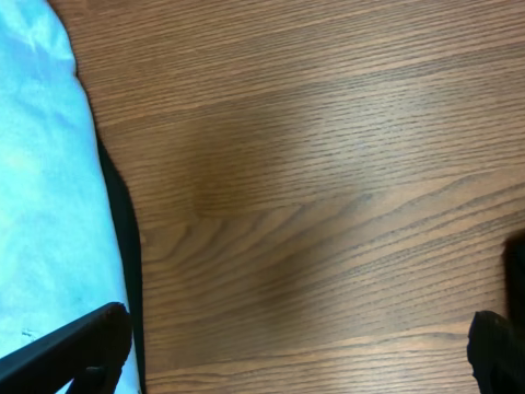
Can you tell how far the cloth located at (36,269) is from the camera?
=> 276 mm.
Left/right offset of the cloth located at (36,269) with respect to the end effector?
=> 208 mm left.
